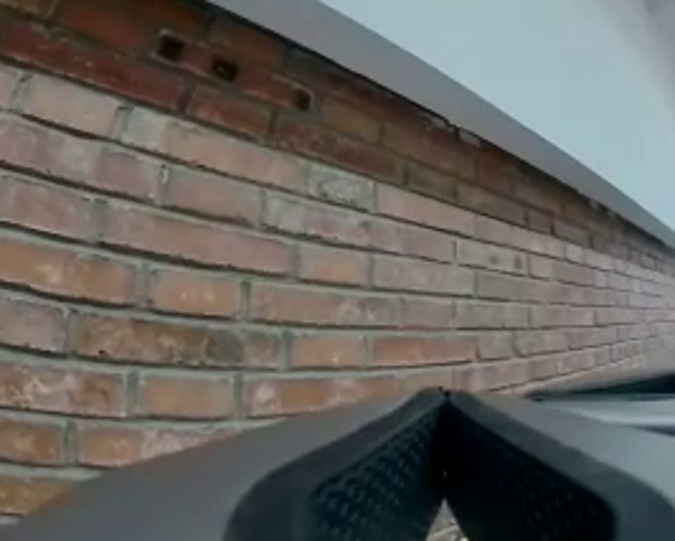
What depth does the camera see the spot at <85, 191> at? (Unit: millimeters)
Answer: 407mm
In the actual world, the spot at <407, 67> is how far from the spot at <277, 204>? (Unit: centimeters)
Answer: 27.2cm
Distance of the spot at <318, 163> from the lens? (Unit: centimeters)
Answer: 55.5cm
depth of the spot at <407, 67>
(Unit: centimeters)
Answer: 50.3cm
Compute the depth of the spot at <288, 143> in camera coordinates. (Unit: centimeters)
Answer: 53.1cm
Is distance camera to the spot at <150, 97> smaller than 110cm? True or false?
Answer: True
